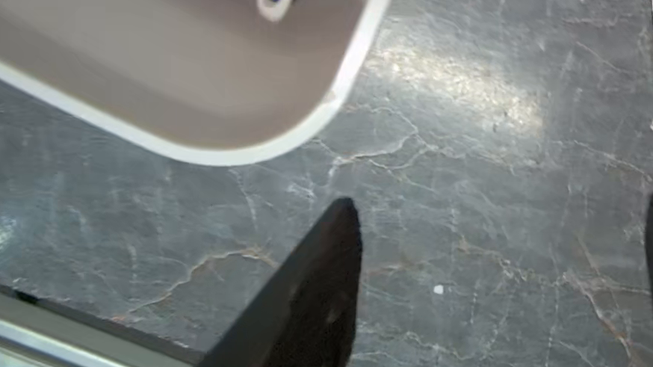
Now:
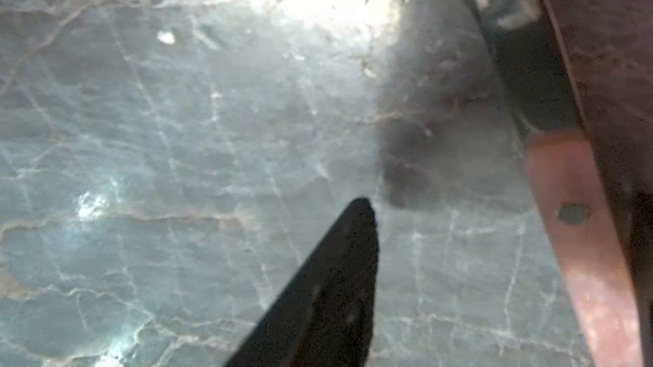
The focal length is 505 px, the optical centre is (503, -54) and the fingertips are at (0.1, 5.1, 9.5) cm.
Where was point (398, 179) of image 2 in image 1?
[578, 55]
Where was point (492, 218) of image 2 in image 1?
[620, 82]
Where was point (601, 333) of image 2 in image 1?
out of view
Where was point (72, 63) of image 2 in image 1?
out of view
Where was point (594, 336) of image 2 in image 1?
out of view
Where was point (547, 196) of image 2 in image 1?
out of view
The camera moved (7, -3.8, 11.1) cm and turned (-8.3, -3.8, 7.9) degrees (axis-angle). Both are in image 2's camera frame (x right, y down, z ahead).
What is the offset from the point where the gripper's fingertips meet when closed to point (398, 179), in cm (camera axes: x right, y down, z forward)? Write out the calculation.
Same point in image 1: (578, 55)
Lens distortion: small
With the camera's turn undone = (578, 55) rotated by (8.3, 3.8, -7.9) degrees = (620, -32)
Disparity in x = 620 − 398 = 222 px
Pixels from centre = 620 − 503 = 117 px
Depth = (focal length × move right − pixels from centre × move ahead) / disparity = (505 × 7 − 117 × 11.1) / 222 = (3535 − 1298.7) / 222 = 2236.3 / 222 = 10.1 cm
Right of the camera ≈ -2.1 cm
Down from the camera ≈ 4.3 cm
From the fingertips = (right, down, depth) − fingertips = (-2.1, 4.3, 10.1) − (0.1, 5.1, 9.5) = (-2.2, -0.8, 0.6) cm
Between the fingers? maybe
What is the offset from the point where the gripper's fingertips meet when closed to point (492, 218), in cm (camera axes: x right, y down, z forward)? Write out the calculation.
Same point in image 1: (620, 82)
Lens distortion: small
With the camera's turn undone = (620, 82) rotated by (8.3, 3.8, -7.9) degrees = (665, -11)
Disparity in y = -11 − 218 = -229 px
Pixels from centre = -11 − (-54) = 43 px
Depth = (focal length × move down − pixels from centre × move ahead) / disparity = (505 × (-3.8) − 43 × 11.1) / (-229) = (-1919 − 477.3) / (-229) = -2396.3 / (-229) = 10.5 cm
Right of the camera ≈ -0.2 cm
Down from the camera ≈ 5.3 cm
From the fingertips = (right, down, depth) − fingertips = (-0.2, 5.3, 10.5) − (0.1, 5.1, 9.5) = (-0.3, 0.2, 1.0) cm
Between the fingers? maybe
